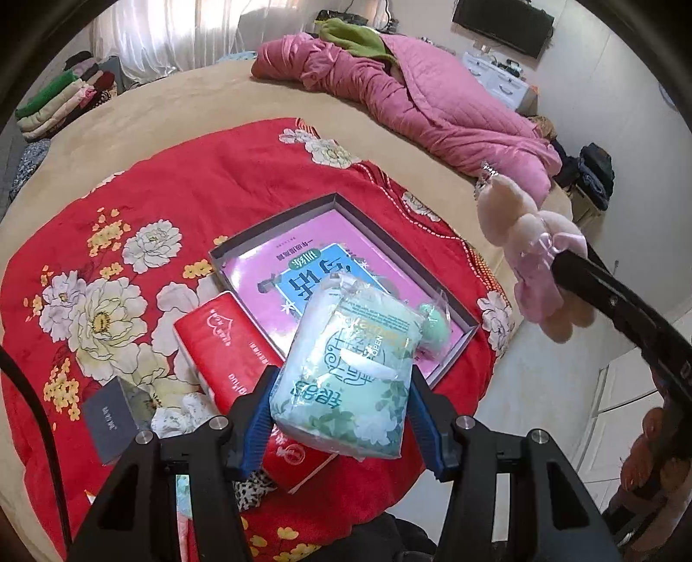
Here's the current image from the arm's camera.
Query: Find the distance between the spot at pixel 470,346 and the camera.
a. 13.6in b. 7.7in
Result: a.
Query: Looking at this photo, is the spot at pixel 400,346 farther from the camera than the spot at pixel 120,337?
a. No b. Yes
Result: a.
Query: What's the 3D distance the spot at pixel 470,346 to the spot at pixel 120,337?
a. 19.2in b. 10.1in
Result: a.
